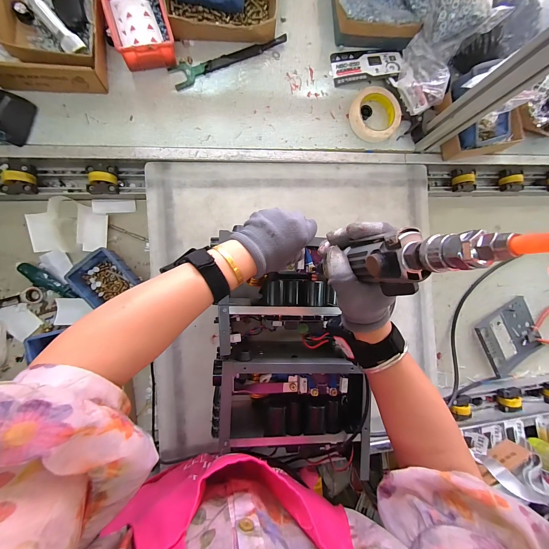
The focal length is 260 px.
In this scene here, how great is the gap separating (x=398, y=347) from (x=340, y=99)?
51.9 centimetres

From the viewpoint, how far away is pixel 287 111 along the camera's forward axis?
0.52 meters

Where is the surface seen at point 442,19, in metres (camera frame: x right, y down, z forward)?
(0.315, -0.477, 0.481)

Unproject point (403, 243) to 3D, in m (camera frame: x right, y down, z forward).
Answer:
(0.093, -0.022, 0.185)

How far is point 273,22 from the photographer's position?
490 millimetres

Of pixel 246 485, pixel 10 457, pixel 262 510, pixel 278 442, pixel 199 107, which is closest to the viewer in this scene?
pixel 10 457

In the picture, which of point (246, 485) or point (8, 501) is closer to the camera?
point (8, 501)

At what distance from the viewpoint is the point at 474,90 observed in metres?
0.42

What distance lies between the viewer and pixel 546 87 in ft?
1.95

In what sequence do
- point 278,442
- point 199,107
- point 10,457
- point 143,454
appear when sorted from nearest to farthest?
point 10,457 < point 143,454 < point 278,442 < point 199,107

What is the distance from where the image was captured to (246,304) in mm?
519

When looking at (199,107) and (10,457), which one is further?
(199,107)

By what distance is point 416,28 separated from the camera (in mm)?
510

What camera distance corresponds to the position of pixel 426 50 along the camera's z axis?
500 mm

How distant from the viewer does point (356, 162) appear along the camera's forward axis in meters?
0.54

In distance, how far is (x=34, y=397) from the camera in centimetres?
15.0

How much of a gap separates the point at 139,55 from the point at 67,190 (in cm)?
28.2

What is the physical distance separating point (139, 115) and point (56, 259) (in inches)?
13.01

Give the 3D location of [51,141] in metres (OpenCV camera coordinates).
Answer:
(-0.401, -0.239, 0.462)

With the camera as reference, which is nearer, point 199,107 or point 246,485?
point 246,485

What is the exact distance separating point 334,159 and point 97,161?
46.6 centimetres

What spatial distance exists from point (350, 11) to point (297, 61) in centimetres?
12.0

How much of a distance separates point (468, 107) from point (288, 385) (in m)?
0.56
